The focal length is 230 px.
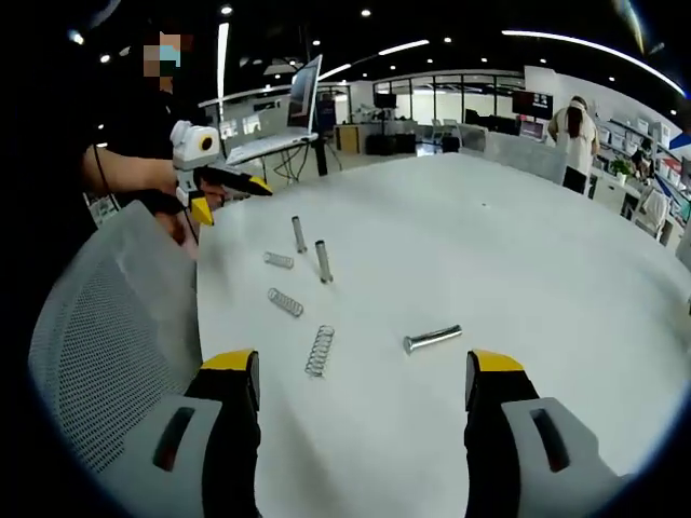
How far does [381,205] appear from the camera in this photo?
51.1cm

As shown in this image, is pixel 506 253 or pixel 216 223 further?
pixel 216 223

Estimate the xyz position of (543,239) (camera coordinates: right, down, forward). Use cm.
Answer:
(38.0, -3.4, 34.2)

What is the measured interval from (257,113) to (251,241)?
202.97 inches

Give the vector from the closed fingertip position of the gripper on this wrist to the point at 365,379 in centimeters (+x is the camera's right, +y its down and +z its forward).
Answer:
(0.6, 4.9, 5.8)

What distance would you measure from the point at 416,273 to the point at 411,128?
5.486 metres

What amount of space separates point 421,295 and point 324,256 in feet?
0.416

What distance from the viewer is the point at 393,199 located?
54.5cm

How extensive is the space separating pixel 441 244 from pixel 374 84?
634.8cm

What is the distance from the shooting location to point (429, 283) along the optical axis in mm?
282

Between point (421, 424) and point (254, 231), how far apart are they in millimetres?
460

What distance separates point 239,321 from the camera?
0.252 meters

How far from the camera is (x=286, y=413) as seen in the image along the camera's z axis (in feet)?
0.513

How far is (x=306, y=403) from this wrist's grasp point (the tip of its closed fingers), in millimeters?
90

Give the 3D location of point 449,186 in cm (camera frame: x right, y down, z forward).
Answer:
(28.2, -20.6, 61.2)

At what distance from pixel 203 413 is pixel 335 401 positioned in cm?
14.9

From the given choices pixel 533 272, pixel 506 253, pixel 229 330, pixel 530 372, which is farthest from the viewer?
pixel 506 253

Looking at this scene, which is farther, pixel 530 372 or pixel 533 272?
pixel 533 272

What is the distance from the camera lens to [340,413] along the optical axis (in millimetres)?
156

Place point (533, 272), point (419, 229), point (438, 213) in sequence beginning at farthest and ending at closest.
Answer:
point (438, 213) → point (419, 229) → point (533, 272)

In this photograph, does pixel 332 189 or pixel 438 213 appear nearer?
pixel 438 213

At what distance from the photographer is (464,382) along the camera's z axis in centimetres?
16.5

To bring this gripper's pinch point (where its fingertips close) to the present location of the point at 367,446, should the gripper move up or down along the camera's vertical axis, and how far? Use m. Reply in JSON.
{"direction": "down", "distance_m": 0.084}

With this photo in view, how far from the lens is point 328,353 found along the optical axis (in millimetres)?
210

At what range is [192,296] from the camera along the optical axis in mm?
316

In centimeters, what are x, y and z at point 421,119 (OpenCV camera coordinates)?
(169.5, -343.6, 484.0)

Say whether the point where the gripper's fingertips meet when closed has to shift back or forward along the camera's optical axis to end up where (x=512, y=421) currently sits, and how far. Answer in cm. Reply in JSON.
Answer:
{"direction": "back", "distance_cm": 8.8}
